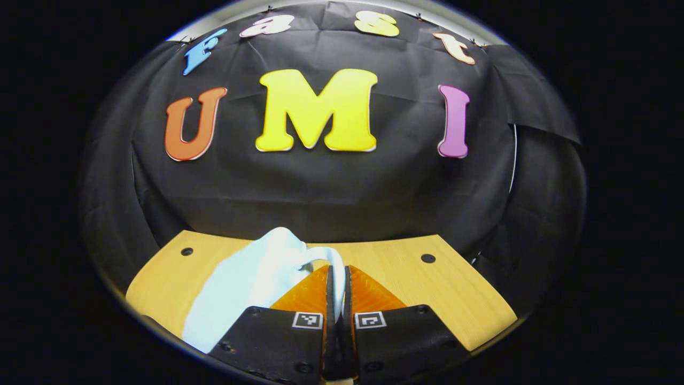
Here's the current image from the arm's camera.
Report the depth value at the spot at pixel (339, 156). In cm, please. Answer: 44.6
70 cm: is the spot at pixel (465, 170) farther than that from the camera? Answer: no
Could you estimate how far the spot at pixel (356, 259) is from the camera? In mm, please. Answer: 481
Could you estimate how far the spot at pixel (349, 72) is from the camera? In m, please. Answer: 0.366
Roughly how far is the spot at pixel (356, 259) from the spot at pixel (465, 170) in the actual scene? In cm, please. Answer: 52.1
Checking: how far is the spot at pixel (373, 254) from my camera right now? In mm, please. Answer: 508
